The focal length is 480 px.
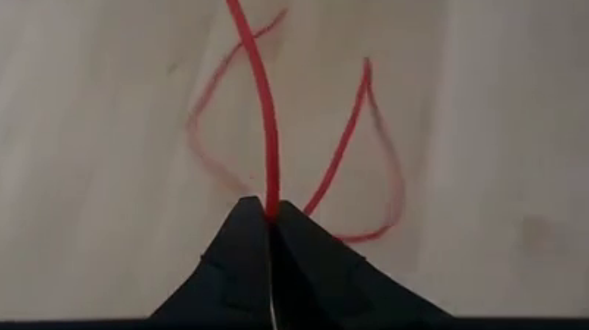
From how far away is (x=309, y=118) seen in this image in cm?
25.5

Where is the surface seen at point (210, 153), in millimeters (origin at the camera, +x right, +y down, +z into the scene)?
(-45, -6, 252)

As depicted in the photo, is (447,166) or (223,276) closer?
(223,276)

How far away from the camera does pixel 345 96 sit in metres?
0.257

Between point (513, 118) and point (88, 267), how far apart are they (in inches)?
8.93

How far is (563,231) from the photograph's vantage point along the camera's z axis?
0.231 m

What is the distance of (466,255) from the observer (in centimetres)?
23.0

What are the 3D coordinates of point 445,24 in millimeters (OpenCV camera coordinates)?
(81, -77, 267)

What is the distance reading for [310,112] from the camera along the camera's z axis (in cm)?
25.6

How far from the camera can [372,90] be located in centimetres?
25.8

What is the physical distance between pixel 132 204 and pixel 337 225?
10.7 cm

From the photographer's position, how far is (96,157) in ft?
0.839

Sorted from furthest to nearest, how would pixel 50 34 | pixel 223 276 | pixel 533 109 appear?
pixel 50 34, pixel 533 109, pixel 223 276

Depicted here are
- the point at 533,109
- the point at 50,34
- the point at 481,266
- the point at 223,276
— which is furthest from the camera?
the point at 50,34

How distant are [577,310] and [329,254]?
0.187 m

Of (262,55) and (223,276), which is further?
(262,55)

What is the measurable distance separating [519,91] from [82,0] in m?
0.261

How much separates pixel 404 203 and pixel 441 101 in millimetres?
57

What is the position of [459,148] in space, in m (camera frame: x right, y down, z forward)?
(0.079, -0.008, 0.245)

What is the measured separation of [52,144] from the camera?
0.853ft

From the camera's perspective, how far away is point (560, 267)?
0.743 ft

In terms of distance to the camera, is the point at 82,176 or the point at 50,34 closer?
the point at 82,176

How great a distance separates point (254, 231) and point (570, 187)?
0.656 ft
